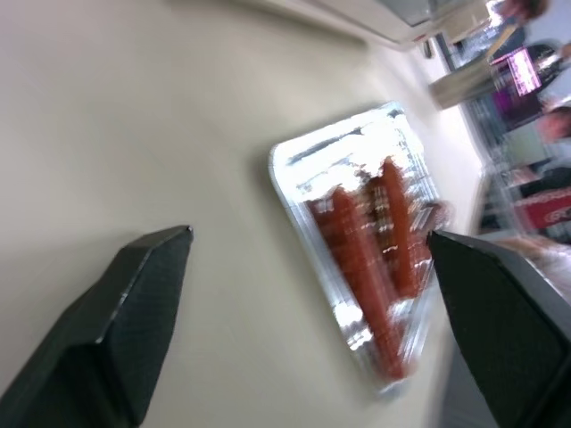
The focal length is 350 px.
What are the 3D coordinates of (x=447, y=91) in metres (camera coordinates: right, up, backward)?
(0.222, 0.170, -0.478)

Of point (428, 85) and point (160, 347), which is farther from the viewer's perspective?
point (428, 85)

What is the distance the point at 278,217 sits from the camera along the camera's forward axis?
141mm

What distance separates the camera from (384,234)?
0.190 m

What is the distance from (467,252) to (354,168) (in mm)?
127

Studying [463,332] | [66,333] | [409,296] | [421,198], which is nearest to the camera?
[66,333]

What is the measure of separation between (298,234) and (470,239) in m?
0.075

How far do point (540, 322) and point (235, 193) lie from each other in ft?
0.315

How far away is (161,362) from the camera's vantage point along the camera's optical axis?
77mm

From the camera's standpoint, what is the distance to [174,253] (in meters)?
0.084

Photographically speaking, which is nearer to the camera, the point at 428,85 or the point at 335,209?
the point at 335,209

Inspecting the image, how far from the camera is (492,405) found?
0.069 m

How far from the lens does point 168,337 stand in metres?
0.080

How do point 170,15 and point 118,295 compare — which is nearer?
point 118,295

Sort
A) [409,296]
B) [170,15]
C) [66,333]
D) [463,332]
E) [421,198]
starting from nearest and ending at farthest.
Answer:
[66,333] → [463,332] → [170,15] → [409,296] → [421,198]

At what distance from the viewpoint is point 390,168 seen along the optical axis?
0.208 meters

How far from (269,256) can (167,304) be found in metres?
0.056

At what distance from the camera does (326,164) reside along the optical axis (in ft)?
0.589

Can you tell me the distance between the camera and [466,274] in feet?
0.261

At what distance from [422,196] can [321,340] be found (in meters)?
0.170

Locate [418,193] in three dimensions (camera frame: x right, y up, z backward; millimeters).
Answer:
(101, 17, -267)

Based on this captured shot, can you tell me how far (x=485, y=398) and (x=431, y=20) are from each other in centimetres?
29.6

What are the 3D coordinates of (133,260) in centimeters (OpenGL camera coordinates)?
(-3.0, -0.9, -7.0)
